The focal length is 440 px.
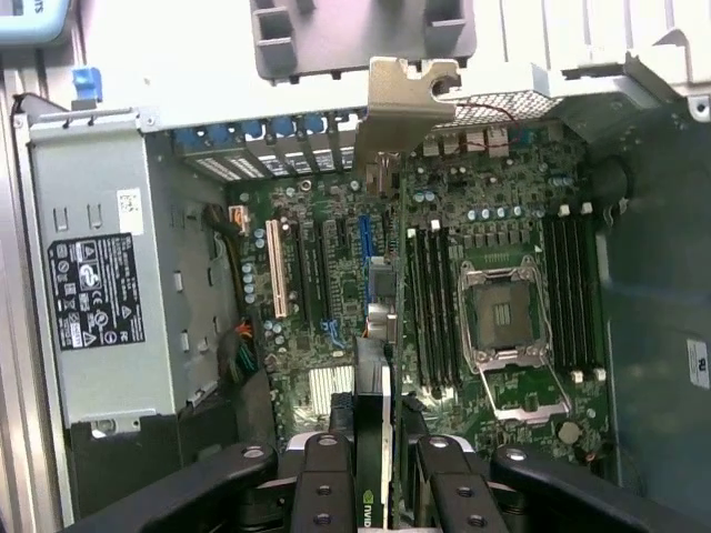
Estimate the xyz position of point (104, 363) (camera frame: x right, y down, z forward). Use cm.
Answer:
(-14.5, 5.4, 25.3)

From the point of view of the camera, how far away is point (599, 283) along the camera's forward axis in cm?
39.5

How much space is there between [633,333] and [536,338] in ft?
0.251

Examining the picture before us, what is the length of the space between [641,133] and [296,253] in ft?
0.922

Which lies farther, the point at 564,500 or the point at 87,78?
the point at 87,78

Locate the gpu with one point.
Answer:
[372,493]

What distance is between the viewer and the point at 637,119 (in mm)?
283

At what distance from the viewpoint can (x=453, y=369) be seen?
0.393 m

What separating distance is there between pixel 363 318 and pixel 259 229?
0.403ft

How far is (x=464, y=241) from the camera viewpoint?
1.283 feet

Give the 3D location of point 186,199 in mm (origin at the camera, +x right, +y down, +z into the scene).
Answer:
(-117, -50, 304)

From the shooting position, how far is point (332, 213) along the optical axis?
0.396 m

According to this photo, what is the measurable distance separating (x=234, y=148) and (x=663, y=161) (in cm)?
28.7

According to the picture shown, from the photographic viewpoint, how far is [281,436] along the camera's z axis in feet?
1.314

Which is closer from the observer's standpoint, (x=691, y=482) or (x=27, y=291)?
(x=691, y=482)

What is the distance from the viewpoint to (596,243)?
394 mm

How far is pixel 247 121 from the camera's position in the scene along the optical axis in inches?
10.61

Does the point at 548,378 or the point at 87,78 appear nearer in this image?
the point at 87,78
